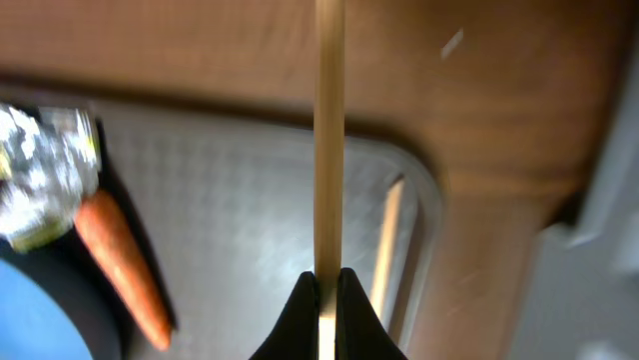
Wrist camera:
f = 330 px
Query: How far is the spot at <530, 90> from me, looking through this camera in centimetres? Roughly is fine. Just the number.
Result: 18
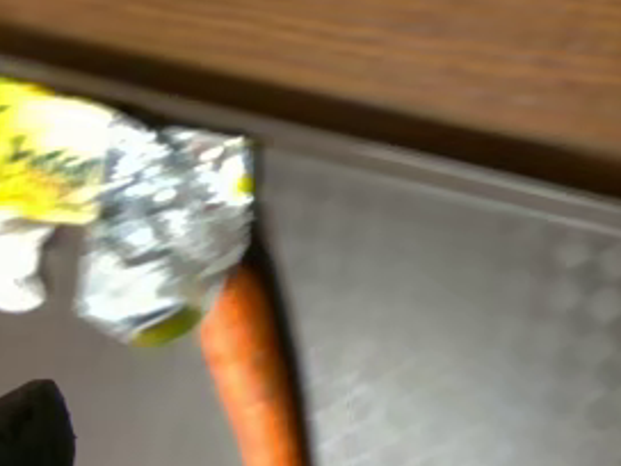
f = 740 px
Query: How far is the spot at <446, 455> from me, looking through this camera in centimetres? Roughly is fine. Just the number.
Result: 31
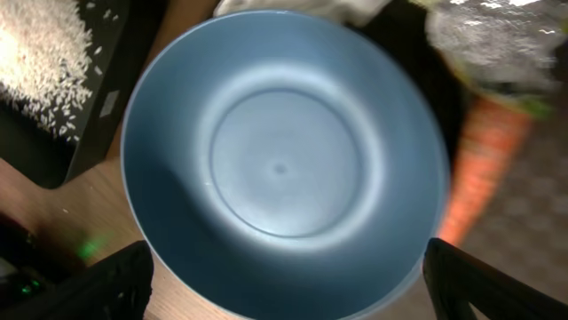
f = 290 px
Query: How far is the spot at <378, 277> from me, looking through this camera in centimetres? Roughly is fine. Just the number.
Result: 19
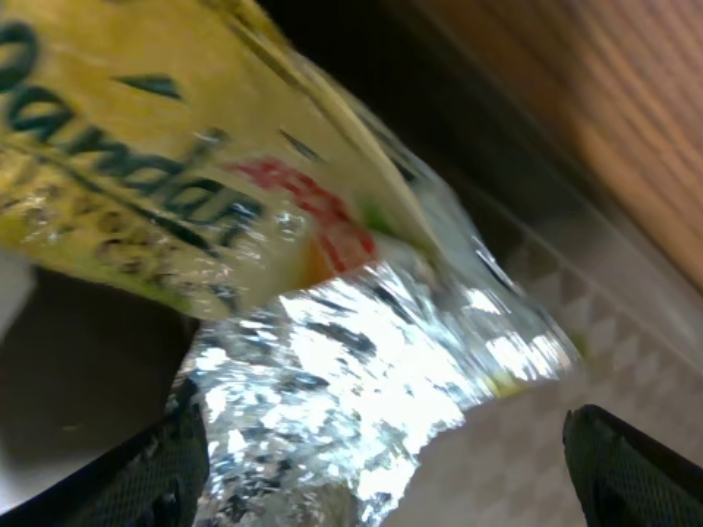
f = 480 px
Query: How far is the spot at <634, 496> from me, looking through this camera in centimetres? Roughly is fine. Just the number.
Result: 6
